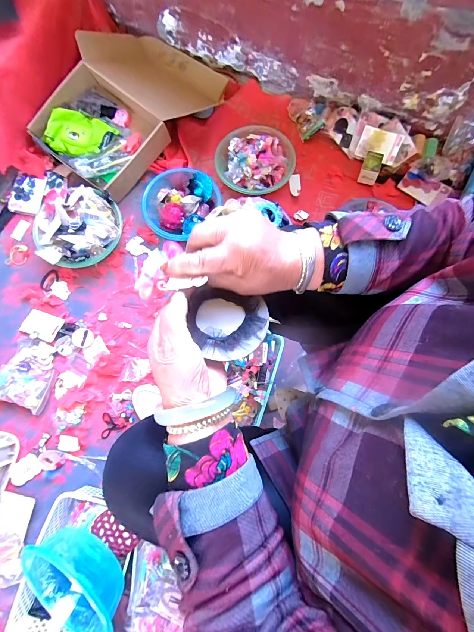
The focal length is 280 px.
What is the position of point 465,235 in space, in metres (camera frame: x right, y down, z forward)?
(0.217, -0.077, 0.267)

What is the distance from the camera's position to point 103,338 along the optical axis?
0.783m

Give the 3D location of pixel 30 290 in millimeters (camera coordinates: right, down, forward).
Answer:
(-586, -73, 796)

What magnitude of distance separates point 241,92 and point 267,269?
3.397ft

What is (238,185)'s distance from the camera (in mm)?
841

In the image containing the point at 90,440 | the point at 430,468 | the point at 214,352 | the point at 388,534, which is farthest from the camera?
the point at 90,440

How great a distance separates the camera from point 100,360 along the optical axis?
29.18 inches

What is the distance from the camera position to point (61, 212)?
2.420ft

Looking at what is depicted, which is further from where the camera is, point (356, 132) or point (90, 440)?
point (356, 132)

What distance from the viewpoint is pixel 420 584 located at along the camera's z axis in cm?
13.1

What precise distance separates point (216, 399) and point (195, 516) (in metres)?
0.089

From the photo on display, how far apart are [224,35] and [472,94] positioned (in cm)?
76.0

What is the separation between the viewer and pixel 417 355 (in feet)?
0.682

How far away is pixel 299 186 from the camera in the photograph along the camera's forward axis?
89.2 centimetres

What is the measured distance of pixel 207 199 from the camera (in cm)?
84.4

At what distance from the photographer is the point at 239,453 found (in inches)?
9.91

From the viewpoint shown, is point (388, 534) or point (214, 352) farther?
point (214, 352)

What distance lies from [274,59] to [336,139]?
0.322m

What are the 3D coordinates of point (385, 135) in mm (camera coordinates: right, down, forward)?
(469, -569, 884)

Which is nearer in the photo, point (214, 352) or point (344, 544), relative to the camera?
point (344, 544)

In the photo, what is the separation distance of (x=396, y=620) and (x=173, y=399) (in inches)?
7.22

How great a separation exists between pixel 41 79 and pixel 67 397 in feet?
3.034

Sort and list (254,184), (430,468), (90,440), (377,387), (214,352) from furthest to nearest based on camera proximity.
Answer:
(254,184)
(90,440)
(214,352)
(377,387)
(430,468)
